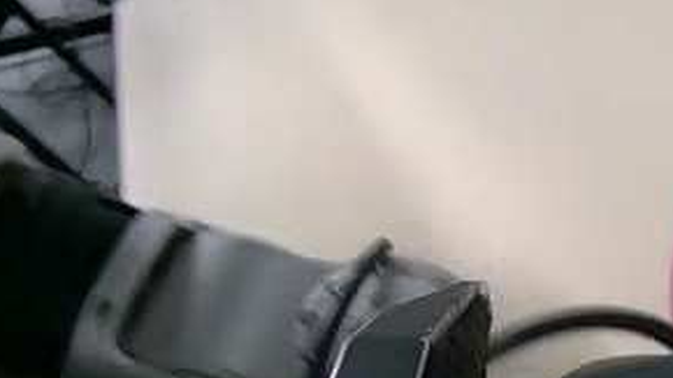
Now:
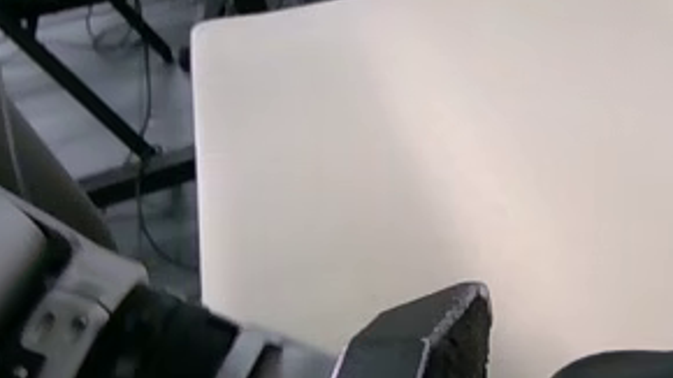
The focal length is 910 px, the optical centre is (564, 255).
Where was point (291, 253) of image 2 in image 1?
[228, 203]
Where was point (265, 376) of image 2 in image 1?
[176, 266]
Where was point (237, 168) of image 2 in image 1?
[167, 126]
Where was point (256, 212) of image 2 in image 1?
[188, 166]
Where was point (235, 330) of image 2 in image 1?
[134, 212]
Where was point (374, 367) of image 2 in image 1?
on the gripper
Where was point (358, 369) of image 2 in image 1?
on the gripper
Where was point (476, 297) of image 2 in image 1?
on the gripper
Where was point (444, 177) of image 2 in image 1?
[398, 119]
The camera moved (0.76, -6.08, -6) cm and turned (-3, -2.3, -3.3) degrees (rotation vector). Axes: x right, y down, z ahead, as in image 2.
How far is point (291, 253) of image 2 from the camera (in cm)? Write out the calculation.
Same point in image 1: (228, 203)
Lens distortion: small
Without the rotation = (228, 203) rotated by (3, 2.3, 3.3) degrees = (272, 138)
Parallax in y = 138 - 253 = -115 px
Pixels from centre = 138 - 255 = -117 px
Depth = (focal length · move down - pixels from centre · move ahead) / parallax = (910 · (-6.08) - (-117) · (-6)) / (-115) = (-5532.8 - 702) / (-115) = -6234.8 / (-115) = 54.2 cm
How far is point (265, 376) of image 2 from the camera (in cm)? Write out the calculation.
Same point in image 1: (176, 266)
Lens distortion: small
Without the rotation = (176, 266) rotated by (3, 2.3, 3.3) degrees = (219, 198)
Parallax in y = 198 - 376 = -178 px
Pixels from centre = 198 - 255 = -57 px
Depth = (focal length · move down - pixels from centre · move ahead) / parallax = (910 · (-6.08) - (-57) · (-6)) / (-178) = (-5532.8 - 342) / (-178) = -5874.8 / (-178) = 33.0 cm
